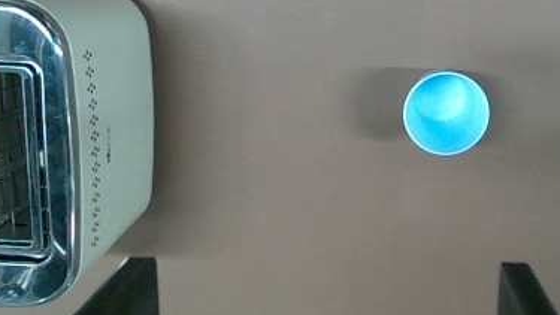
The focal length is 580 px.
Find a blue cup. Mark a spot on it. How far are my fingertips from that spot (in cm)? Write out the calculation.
Where the fingertips would meet: at (329, 293), depth ≈ 16.4 cm
Blue cup: at (445, 106), depth ≈ 59.7 cm
Forward = object depth - fingertip depth = 59.7 - 16.4 = 43.3 cm
Right of the fingertips ≈ 9.2 cm
Down from the fingertips ≈ -3.0 cm
Straight-line distance = √(forward² + right² + down²) = √(43.3² + 9.2² + (-3.0)²) = 44.4 cm
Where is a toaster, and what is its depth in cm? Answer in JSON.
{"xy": [44, 64], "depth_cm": 42.7}
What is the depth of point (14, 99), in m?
0.455
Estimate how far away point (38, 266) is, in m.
0.462
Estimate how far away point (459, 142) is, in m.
0.550
